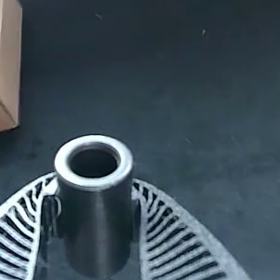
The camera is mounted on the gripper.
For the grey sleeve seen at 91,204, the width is 1.9 centimeters.
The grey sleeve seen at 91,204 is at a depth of 10.3 centimeters.
